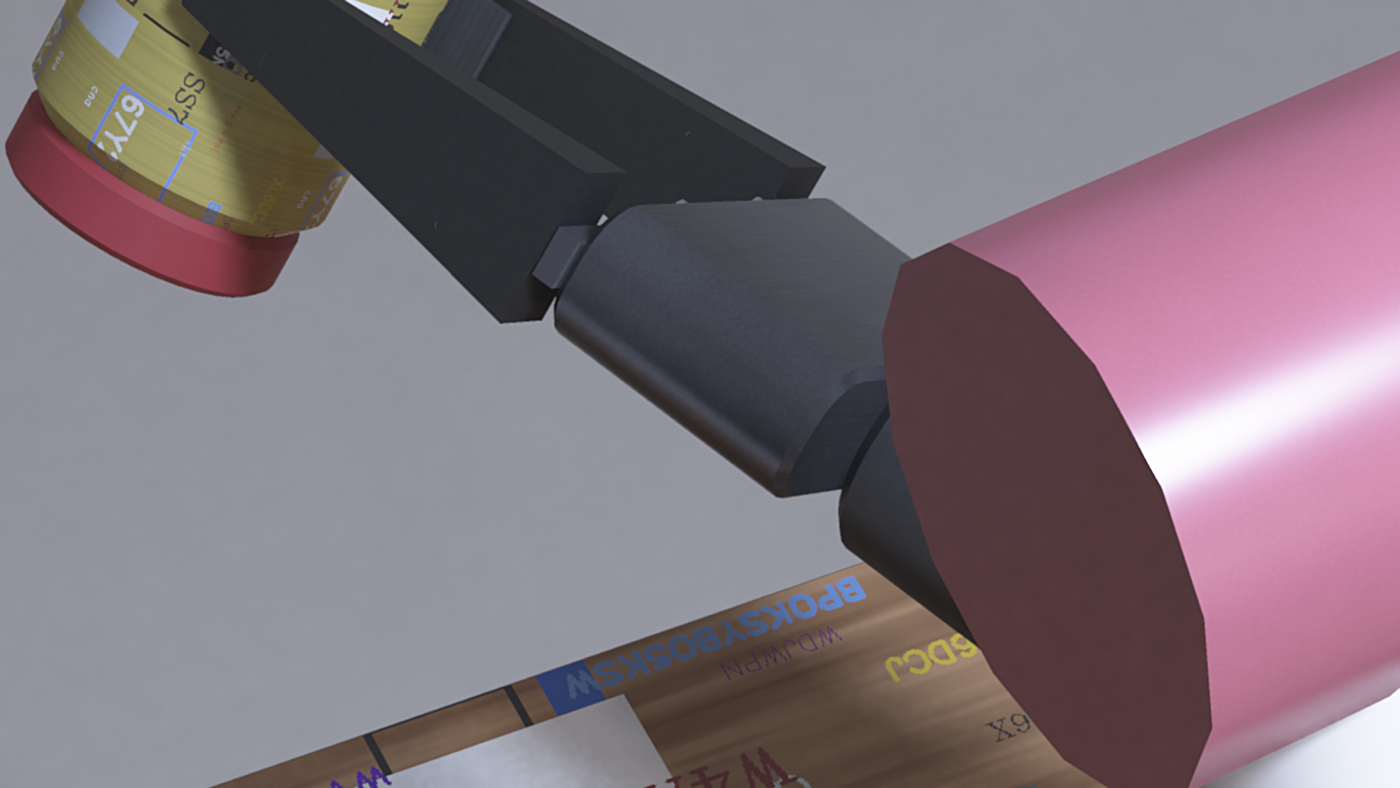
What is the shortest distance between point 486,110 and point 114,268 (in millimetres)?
1309

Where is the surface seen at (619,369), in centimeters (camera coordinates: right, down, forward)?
(-1.5, -0.5, 108.4)

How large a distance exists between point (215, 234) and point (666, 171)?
3.72 inches

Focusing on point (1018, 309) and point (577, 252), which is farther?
point (577, 252)

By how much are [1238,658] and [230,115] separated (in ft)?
1.336

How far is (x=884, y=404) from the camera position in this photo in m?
1.087

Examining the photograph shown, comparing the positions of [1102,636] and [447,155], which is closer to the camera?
[1102,636]

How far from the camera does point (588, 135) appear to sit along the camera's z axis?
118.2 centimetres

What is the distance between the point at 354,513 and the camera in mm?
2290

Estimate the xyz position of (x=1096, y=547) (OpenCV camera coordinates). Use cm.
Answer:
(5.7, 2.2, 80.5)

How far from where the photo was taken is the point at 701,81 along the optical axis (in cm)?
246.6

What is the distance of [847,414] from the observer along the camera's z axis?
1074mm

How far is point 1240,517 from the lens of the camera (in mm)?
783

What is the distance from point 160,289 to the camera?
237.8 centimetres

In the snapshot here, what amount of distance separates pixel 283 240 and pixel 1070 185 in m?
1.266

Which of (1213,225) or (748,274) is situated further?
(748,274)

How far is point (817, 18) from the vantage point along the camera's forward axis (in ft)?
8.181

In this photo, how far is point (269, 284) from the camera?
118.5 centimetres

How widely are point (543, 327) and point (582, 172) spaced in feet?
4.204

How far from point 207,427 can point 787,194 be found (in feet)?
3.860

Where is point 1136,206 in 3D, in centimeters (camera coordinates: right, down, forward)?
(6.2, -2.7, 80.7)
